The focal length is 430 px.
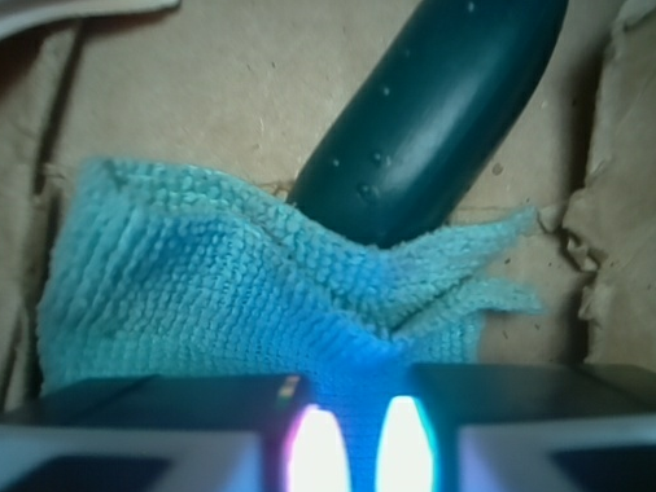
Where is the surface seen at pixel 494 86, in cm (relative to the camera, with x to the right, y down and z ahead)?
(2.7, -2.6, 6.7)

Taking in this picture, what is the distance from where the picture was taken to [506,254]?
8.7 cm

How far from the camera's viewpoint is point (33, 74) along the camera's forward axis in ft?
0.245

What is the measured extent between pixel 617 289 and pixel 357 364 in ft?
0.198

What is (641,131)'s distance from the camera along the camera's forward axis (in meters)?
0.082

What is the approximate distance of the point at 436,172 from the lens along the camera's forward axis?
0.221 ft

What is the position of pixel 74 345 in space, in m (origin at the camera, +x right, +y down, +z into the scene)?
(-0.040, 0.016, 0.066)

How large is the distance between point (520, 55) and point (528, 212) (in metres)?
0.032

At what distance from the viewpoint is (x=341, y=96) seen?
83 millimetres

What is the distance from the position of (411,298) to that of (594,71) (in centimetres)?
6.6

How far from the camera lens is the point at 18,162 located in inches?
2.93

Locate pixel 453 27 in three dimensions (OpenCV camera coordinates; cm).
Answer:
(2.0, -3.5, 6.7)

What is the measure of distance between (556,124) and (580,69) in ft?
0.045

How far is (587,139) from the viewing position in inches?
3.49

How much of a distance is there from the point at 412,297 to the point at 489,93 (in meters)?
0.035

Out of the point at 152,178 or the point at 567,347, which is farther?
the point at 567,347

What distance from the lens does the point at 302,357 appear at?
0.071 m

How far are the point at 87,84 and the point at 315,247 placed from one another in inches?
2.08

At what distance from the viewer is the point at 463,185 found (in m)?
0.072
